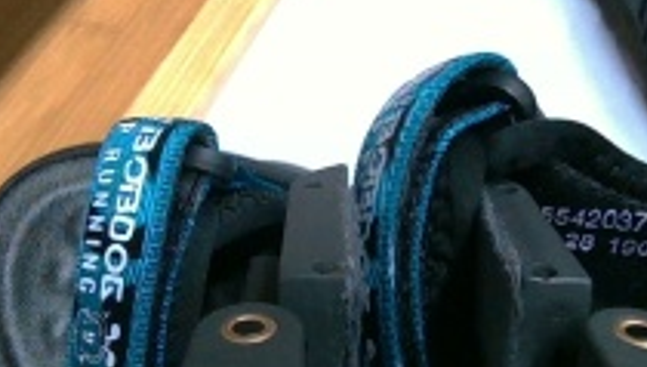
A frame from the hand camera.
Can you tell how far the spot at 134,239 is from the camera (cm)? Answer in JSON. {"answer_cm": 9.7}
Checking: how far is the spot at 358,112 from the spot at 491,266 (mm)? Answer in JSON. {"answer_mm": 136}
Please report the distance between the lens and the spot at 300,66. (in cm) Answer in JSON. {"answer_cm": 22.8}
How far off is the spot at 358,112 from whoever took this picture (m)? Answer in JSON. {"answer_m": 0.215}
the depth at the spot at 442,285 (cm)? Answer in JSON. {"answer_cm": 9.4}
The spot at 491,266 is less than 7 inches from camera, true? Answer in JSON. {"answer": true}
